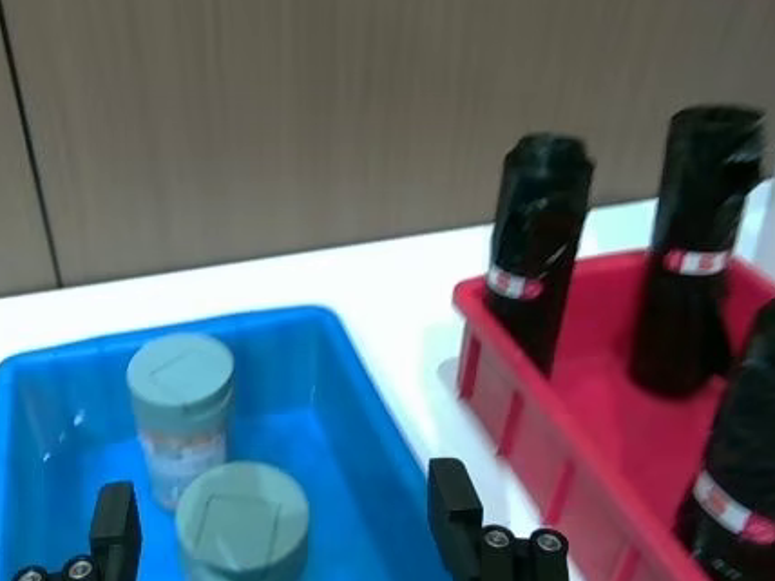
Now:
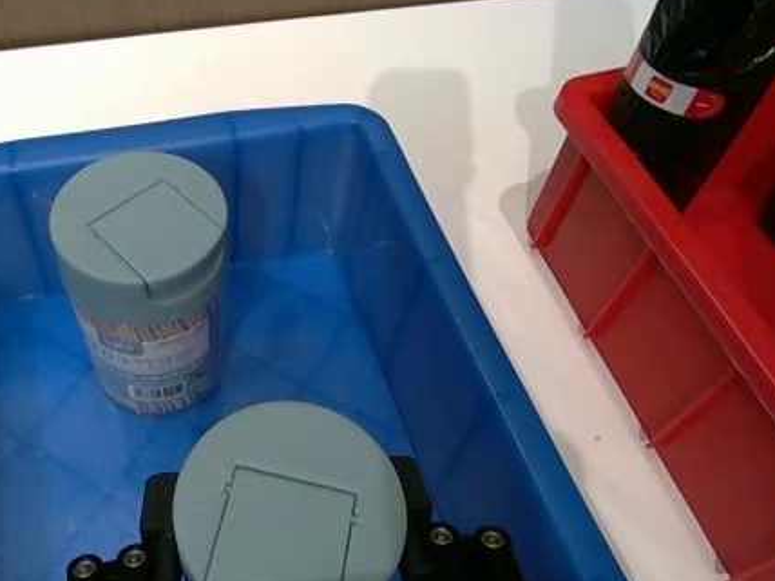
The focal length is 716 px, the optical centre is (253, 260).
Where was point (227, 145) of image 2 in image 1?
[233, 332]
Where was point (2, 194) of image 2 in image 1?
[92, 368]
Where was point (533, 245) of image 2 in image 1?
[459, 397]
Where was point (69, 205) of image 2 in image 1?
[138, 364]
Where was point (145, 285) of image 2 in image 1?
[183, 405]
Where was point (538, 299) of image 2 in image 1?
[465, 436]
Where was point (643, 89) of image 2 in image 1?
[494, 284]
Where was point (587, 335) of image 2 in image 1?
[499, 454]
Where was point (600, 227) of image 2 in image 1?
[492, 377]
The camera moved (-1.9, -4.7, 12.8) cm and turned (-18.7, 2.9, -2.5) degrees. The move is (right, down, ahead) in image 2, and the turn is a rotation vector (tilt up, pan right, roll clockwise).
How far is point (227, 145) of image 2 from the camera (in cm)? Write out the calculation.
Match in image 1: (233, 332)
Lens distortion: small
Without the rotation = (233, 332) rotated by (18.7, -2.9, 2.5) degrees = (198, 93)
Shift in y = 93 − 145 = -52 px
Pixels from centre = 93 − 260 = -167 px
Depth = (focal length × move down − pixels from centre × move ahead) / shift = (716 × (-4.7) − (-167) × 12.8) / (-52) = (-3365.2 − (-2137.6)) / (-52) = -1227.6 / (-52) = 23.6 cm
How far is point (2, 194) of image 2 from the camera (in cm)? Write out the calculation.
Match in image 1: (92, 368)
Lens distortion: small
Without the rotation = (92, 368) rotated by (18.7, -2.9, 2.5) degrees = (53, 124)
Shift in y = 124 − 194 = -70 px
Pixels from centre = 124 − 260 = -136 px
Depth = (focal length × move down − pixels from centre × move ahead) / shift = (716 × (-4.7) − (-136) × 12.8) / (-70) = (-3365.2 − (-1740.8)) / (-70) = -1624.4 / (-70) = 23.2 cm
